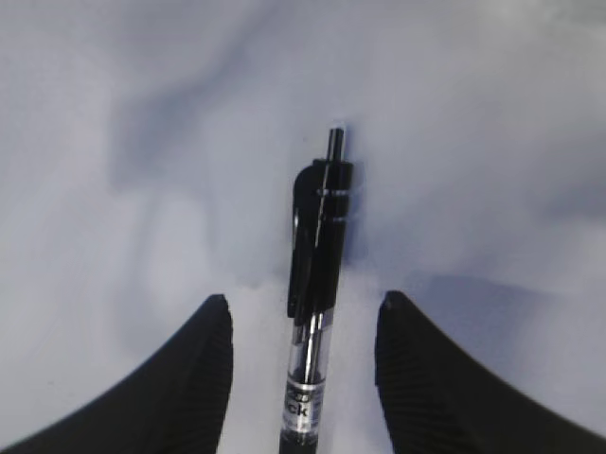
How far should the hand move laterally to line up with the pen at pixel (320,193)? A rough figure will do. Measured sideways from the fingers, the position of the pen at pixel (320,193) is 6 mm to the right.
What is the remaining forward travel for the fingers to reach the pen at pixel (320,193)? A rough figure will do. The remaining forward travel before the fingers are even with the pen at pixel (320,193) is 20 mm.
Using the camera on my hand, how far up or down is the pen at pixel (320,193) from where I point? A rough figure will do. In the wrist view, the vertical jog that puts the tool tip in line with the pen at pixel (320,193) is 24 mm up.
